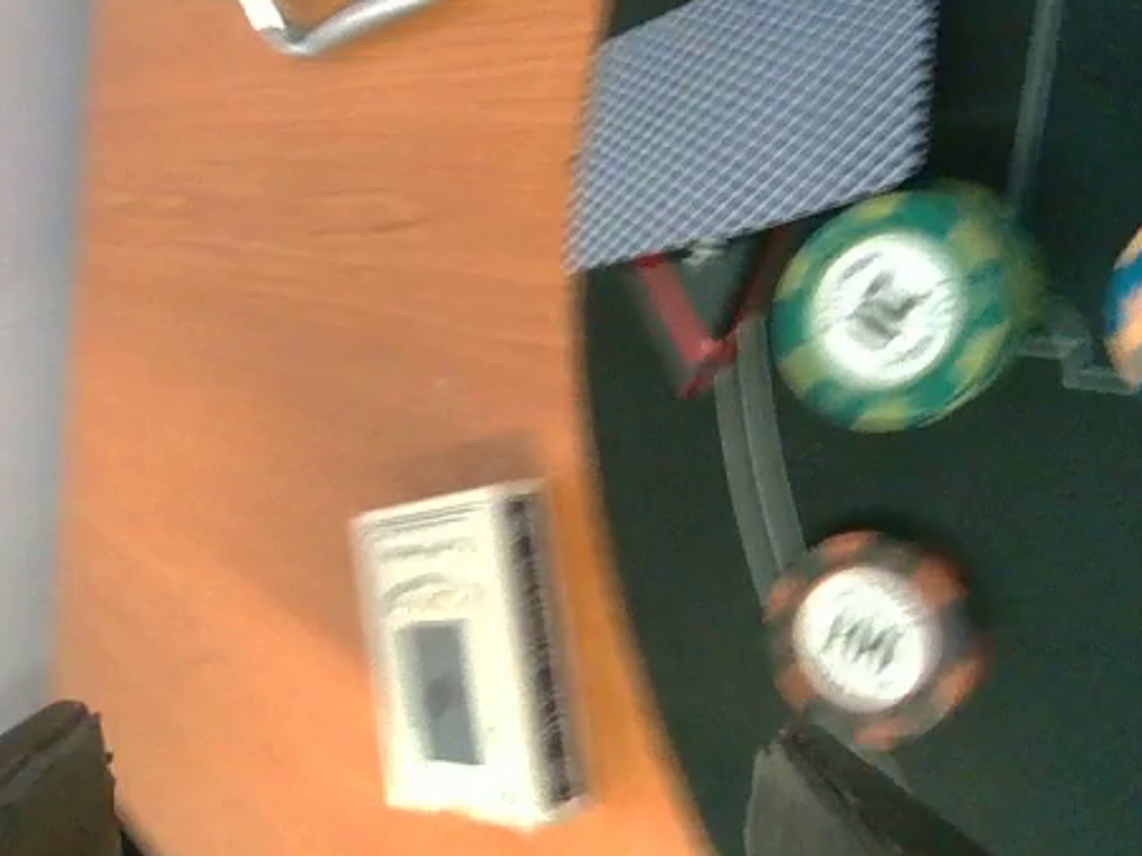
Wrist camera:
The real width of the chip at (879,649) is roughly 1.6 inches.
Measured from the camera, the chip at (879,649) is 7.5 inches away.
